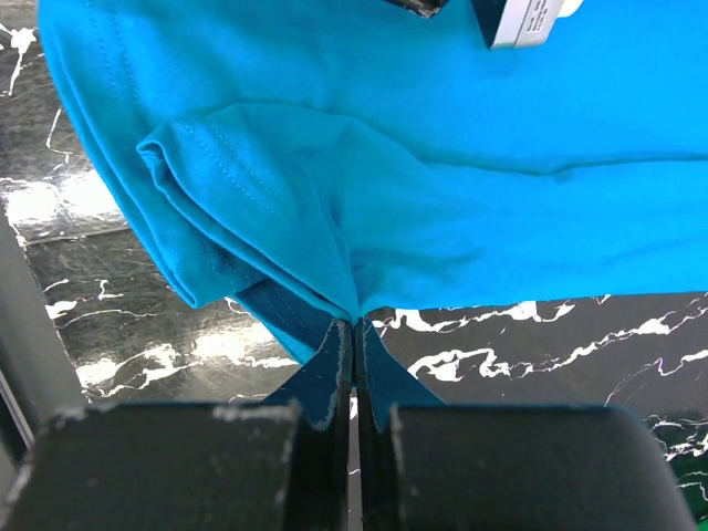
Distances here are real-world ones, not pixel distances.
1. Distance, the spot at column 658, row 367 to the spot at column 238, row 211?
~323mm
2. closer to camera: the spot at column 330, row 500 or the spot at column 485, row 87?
the spot at column 330, row 500
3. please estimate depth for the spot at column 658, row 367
~318mm
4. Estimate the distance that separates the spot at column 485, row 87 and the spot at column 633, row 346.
~221mm
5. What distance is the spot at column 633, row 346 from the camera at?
~304mm
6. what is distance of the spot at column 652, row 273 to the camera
~268mm
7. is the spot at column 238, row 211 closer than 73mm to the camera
no
